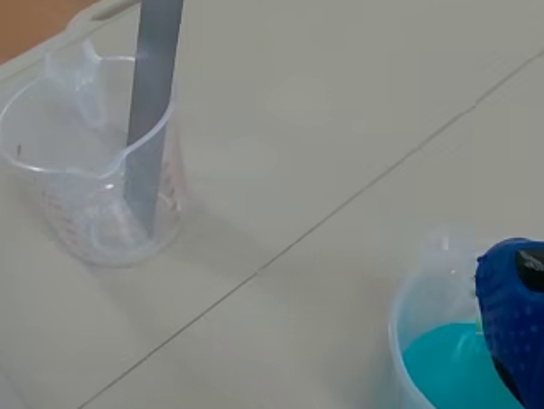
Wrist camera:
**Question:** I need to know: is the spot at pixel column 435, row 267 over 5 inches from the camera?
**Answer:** yes

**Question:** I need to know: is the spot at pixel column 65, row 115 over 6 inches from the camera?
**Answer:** yes

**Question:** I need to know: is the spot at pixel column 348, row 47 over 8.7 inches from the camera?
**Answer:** yes

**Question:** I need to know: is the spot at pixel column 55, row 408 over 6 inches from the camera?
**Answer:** yes

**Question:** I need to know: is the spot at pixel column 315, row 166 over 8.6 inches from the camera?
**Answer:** yes

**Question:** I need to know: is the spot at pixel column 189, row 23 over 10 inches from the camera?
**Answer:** yes

